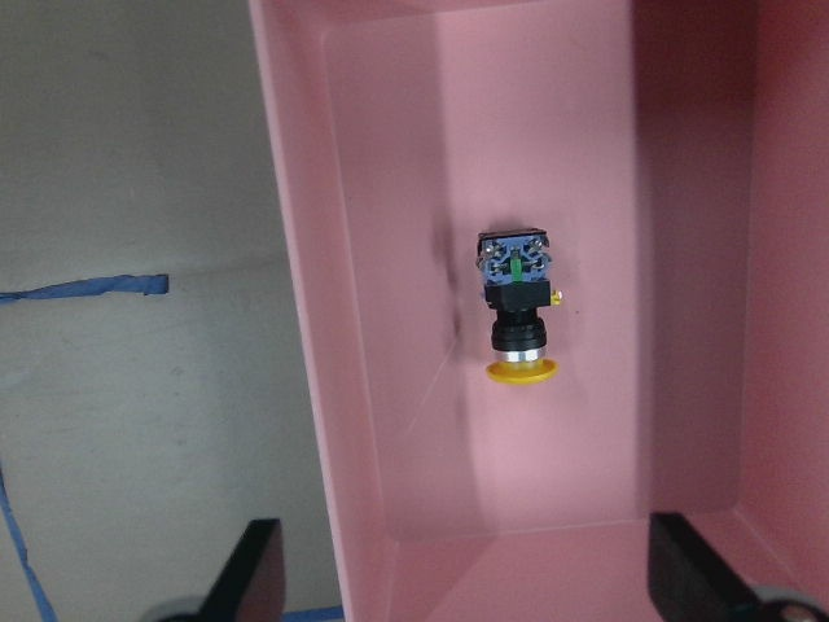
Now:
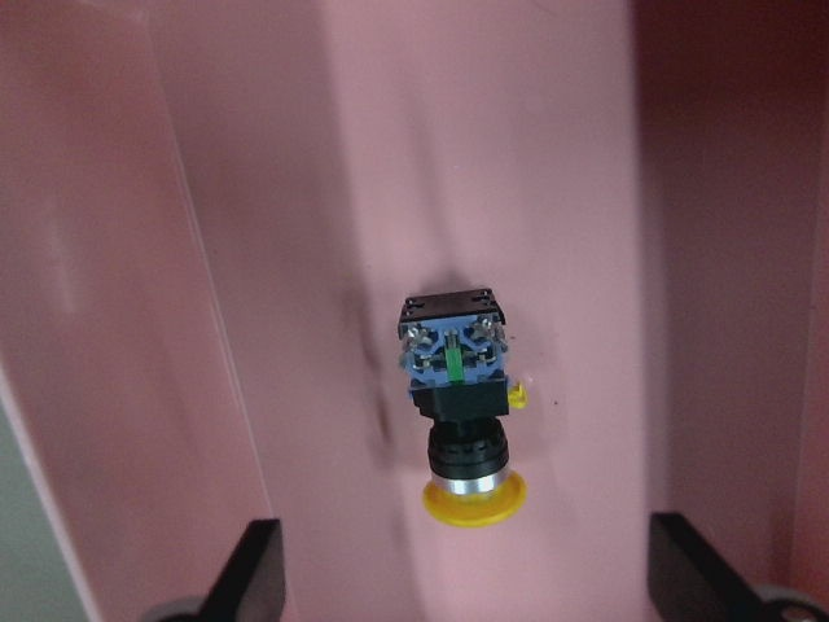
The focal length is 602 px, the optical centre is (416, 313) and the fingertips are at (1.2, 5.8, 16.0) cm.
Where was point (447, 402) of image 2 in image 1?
[510, 295]
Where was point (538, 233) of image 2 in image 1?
[569, 191]
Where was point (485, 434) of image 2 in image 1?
[533, 321]
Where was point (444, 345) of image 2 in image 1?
[510, 256]
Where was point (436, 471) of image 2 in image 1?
[497, 347]
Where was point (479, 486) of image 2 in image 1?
[527, 356]
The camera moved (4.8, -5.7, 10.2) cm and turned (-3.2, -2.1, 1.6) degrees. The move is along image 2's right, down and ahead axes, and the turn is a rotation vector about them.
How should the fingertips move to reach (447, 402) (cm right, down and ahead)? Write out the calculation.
In image 1: (510, 295)
Lens distortion: small
Without the rotation = (510, 295) rotated by (3.2, 2.1, -1.6) degrees = (532, 258)
Disparity in y = 258 - 402 = -144 px
Pixels from centre = 258 - 313 = -55 px
Depth = (focal length * move down - pixels from centre * move ahead) / disparity = (602 * (-5.7) - (-55) * 10.2) / (-144) = (-3431.4 - (-561)) / (-144) = -2870.4 / (-144) = 19.9 cm
Right of the camera = (x - centre x) * depth / focal length = (447 - 416) * 19.9 / 602 = 1.0 cm
Down from the camera = (y - centre y) * depth / focal length = (402 - 313) * 19.9 / 602 = 2.9 cm
Offset = (right, down, depth) - fingertips = (1.0, 2.9, 19.9) - (1.2, 5.8, 16.0) = (-0.2, -2.9, 3.9) cm
Between the fingers? no
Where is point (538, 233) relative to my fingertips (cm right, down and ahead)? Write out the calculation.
In image 1: (569, 191)
Lens distortion: small
Without the rotation = (569, 191) rotated by (3.2, 2.1, -1.6) degrees = (591, 149)
Disparity in y = 149 - 233 = -84 px
Pixels from centre = 149 - 313 = -164 px
Depth = (focal length * move down - pixels from centre * move ahead) / disparity = (602 * (-5.7) - (-164) * 10.2) / (-84) = (-3431.4 - (-1672.8)) / (-84) = -1758.6 / (-84) = 20.9 cm
Right of the camera = (x - centre x) * depth / focal length = (538 - 416) * 20.9 / 602 = 4.2 cm
Down from the camera = (y - centre y) * depth / focal length = (233 - 313) * 20.9 / 602 = -2.8 cm
Offset = (right, down, depth) - fingertips = (4.2, -2.8, 20.9) - (1.2, 5.8, 16.0) = (3.0, -8.6, 4.9) cm
Between the fingers? no
